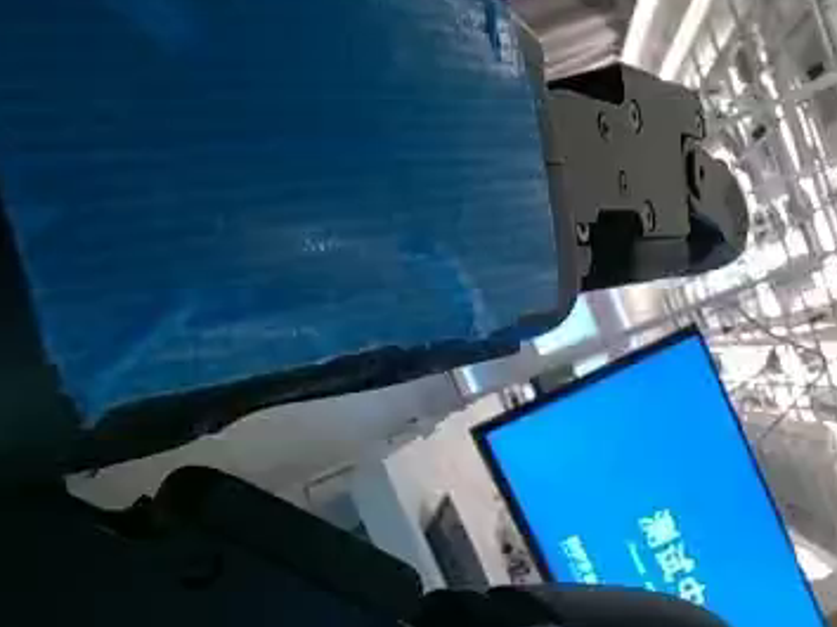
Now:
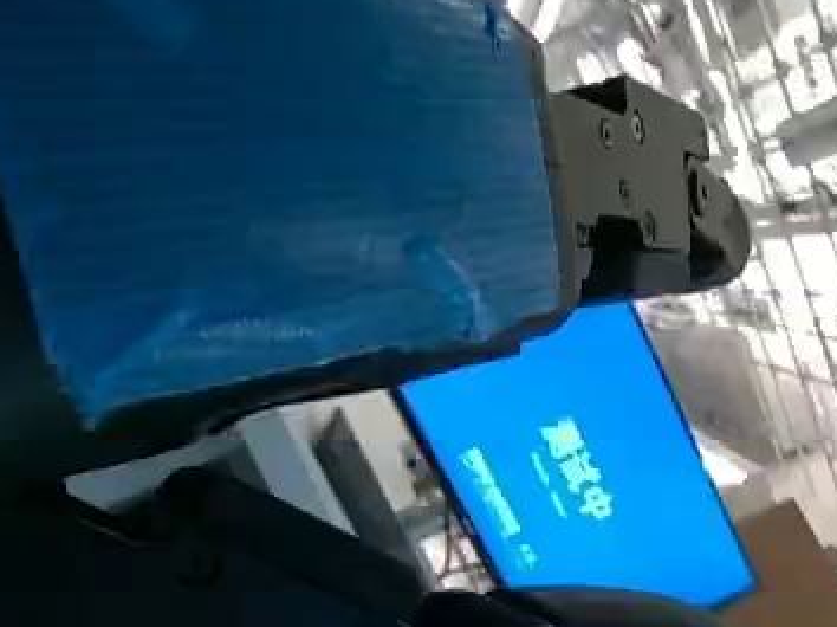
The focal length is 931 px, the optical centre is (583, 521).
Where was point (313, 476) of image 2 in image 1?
[421, 554]
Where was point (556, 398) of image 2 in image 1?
[651, 486]
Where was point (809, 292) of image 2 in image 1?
out of view
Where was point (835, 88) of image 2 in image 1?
out of view
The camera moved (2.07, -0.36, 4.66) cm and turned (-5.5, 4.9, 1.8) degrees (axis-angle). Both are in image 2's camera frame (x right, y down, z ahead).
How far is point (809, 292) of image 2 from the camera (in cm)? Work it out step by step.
Match in image 1: out of view, so can't triangulate
Depth ≈ 533.7 cm
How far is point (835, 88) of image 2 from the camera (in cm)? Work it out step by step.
Match in image 1: out of view, so can't triangulate
Depth ≈ 432.3 cm
